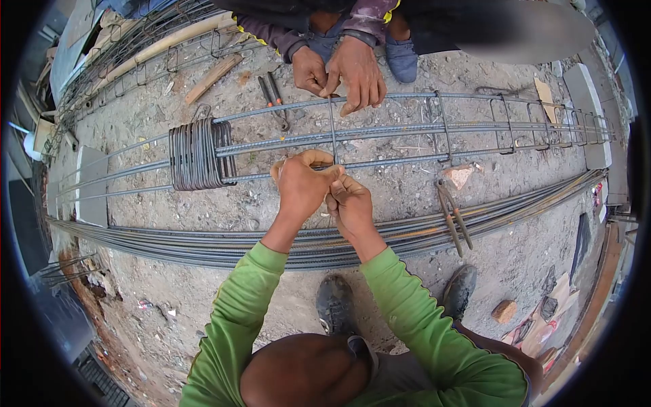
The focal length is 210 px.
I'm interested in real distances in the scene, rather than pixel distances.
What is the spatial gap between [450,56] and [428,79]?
17.1 cm

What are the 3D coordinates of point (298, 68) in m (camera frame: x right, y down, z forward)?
(-0.054, -0.207, 0.382)

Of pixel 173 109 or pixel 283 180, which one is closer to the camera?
pixel 283 180

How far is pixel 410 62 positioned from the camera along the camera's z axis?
563 millimetres

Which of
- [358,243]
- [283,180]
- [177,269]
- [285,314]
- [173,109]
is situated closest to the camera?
[283,180]

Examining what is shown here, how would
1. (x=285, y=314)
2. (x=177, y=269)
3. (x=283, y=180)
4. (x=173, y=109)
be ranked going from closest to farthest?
(x=283, y=180) < (x=285, y=314) < (x=177, y=269) < (x=173, y=109)

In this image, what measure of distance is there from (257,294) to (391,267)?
0.23 metres

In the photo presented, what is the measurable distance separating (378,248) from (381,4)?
437 millimetres

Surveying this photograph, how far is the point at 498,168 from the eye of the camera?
0.52 meters

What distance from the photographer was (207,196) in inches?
22.53

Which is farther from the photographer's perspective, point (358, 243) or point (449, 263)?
point (449, 263)

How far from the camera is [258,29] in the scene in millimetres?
380

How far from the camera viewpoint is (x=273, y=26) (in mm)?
366

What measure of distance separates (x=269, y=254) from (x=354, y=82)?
0.30 meters

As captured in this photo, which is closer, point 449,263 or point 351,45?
point 351,45

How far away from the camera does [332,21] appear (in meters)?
0.47

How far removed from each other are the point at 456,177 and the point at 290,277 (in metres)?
0.54

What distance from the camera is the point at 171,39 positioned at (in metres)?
0.57

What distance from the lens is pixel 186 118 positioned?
617 millimetres

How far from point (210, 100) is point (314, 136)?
0.50 metres

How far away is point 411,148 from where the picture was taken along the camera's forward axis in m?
0.56

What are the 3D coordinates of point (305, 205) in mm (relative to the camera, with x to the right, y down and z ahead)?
(-30, 49, 295)

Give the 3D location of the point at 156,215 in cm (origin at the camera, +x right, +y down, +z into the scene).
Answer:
(-64.1, 16.8, 57.8)
